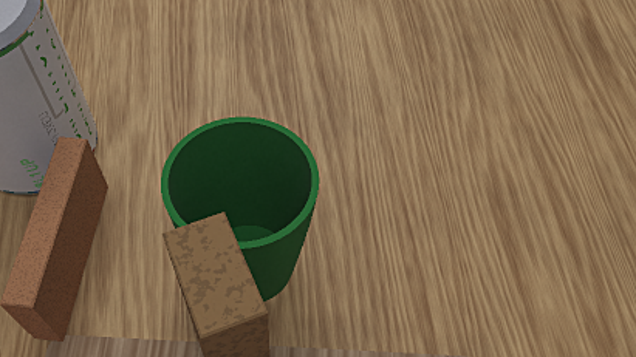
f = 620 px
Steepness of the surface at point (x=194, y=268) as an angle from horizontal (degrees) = 0
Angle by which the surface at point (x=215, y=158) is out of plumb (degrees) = 6
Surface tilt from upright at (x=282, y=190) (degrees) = 7
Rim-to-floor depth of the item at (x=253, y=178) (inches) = 3
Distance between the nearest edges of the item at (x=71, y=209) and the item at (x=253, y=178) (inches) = 2
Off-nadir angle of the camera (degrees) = 34
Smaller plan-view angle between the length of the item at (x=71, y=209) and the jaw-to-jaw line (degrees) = 83
